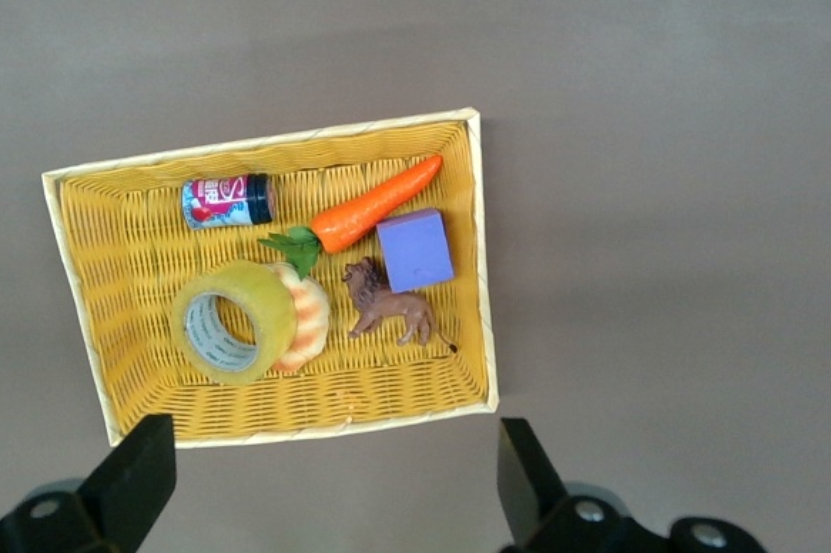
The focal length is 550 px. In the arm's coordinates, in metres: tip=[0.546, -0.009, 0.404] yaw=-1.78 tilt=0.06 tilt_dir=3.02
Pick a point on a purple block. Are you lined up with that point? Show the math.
Purple block: at (414, 243)
Going straight down, the gripper lands at: (361, 223)
Gap right in the image ~ 0.048 m
Gap up in the image ~ -0.014 m
Image right, in the arm's axes = (cos(yaw), sin(yaw)) = (cos(-1.78), sin(-1.78)) = (-0.208, -0.978)
Image up, in the arm's axes = (-sin(yaw), cos(yaw)) = (0.978, -0.208)
Move = gap right * image right + gap up * image up = 0.048 * (-0.208, -0.978) + (-0.014) * (0.978, -0.208) = (-0.024, -0.044) m
Goal = tip + move = (0.546, -0.009) + (-0.024, -0.044) = (0.522, -0.053) m
Length of the move = sqrt((-0.024)**2 + (-0.044)**2) = 0.050 m
Lined up (within 0.02 m)? 0.050 >= 0.02, so no
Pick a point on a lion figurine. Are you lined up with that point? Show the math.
Lion figurine: at (372, 298)
Going straight down, the gripper lands at: (361, 223)
Gap right in the image ~ 0.010 m
Gap up in the image ~ -0.077 m
Image right, in the arm's axes = (cos(yaw), sin(yaw)) = (cos(-1.78), sin(-1.78)) = (-0.208, -0.978)
Image up, in the arm's axes = (-sin(yaw), cos(yaw)) = (0.978, -0.208)
Move = gap right * image right + gap up * image up = 0.010 * (-0.208, -0.978) + (-0.077) * (0.978, -0.208) = (-0.077, 0.006) m
Goal = tip + move = (0.546, -0.009) + (-0.077, 0.006) = (0.469, -0.003) m
Length of the move = sqrt((-0.077)**2 + 0.006**2) = 0.077 m
Lined up (within 0.02 m)? 0.077 >= 0.02, so no
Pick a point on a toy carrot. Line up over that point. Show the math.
Toy carrot: at (341, 224)
Going straight down, the gripper lands at: (361, 223)
Gap right in the image ~ -0.018 m
Gap up in the image ~ 0.000 m
Image right, in the arm's axes = (cos(yaw), sin(yaw)) = (cos(-1.78), sin(-1.78)) = (-0.208, -0.978)
Image up, in the arm's axes = (-sin(yaw), cos(yaw)) = (0.978, -0.208)
Move = gap right * image right + gap up * image up = -0.018 * (-0.208, -0.978) + 0.000 * (0.978, -0.208) = (0.004, 0.018) m
Goal = tip + move = (0.546, -0.009) + (0.004, 0.018) = (0.550, 0.009) m
Length of the move = sqrt(0.004**2 + 0.018**2) = 0.018 m
Lined up before the move (within 0.02 m)? 0.018 < 0.02, so yes
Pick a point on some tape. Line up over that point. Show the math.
Tape: at (230, 362)
Going straight down, the gripper lands at: (361, 223)
Gap right in the image ~ -0.129 m
Gap up in the image ~ -0.134 m
Image right, in the arm's axes = (cos(yaw), sin(yaw)) = (cos(-1.78), sin(-1.78)) = (-0.208, -0.978)
Image up, in the arm's axes = (-sin(yaw), cos(yaw)) = (0.978, -0.208)
Move = gap right * image right + gap up * image up = -0.129 * (-0.208, -0.978) + (-0.134) * (0.978, -0.208) = (-0.104, 0.154) m
Goal = tip + move = (0.546, -0.009) + (-0.104, 0.154) = (0.442, 0.145) m
Length of the move = sqrt((-0.104)**2 + 0.154**2) = 0.186 m
Lined up before the move (within 0.02 m)? 0.186 >= 0.02, so no
